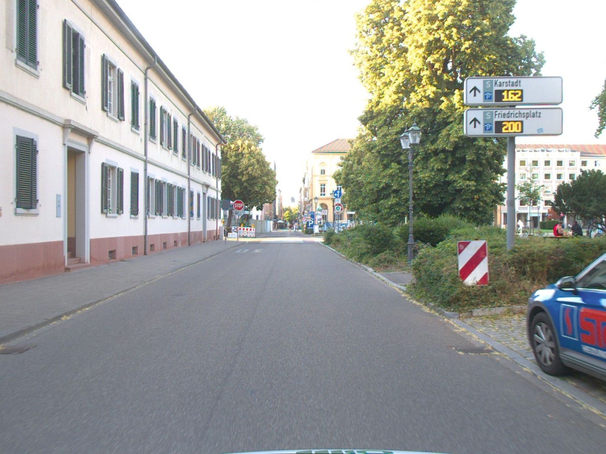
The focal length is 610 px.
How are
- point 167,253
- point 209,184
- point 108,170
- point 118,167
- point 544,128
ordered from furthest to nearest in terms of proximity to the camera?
point 209,184, point 167,253, point 118,167, point 108,170, point 544,128

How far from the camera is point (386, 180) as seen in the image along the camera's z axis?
135ft

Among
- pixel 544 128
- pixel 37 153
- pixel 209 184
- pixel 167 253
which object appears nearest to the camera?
pixel 544 128

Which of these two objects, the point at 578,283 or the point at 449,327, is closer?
the point at 578,283

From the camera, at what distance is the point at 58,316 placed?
10.3 meters

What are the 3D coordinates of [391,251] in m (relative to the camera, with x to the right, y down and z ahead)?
(3.05, 0.81, 21.19)

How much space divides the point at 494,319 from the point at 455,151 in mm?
32589

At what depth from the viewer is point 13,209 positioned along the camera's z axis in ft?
46.3

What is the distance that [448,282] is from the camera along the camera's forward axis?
10807 millimetres

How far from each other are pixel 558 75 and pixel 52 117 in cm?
1242

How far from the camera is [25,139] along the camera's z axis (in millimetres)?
14614

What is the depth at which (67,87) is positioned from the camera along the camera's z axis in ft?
56.3

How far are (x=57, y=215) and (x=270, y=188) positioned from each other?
53539 millimetres

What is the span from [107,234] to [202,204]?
73.4ft

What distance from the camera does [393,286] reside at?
49.9ft

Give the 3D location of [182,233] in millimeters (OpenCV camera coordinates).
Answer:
(-7012, 346, 35735)

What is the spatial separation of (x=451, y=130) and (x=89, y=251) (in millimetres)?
27211

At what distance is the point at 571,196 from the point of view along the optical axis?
46102 mm

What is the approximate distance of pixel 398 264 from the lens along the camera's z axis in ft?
66.2

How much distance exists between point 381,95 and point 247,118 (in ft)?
109

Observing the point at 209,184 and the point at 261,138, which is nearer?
the point at 209,184

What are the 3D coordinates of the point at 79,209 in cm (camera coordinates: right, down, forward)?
(-695, -54, 1913)

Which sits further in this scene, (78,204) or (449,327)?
(78,204)
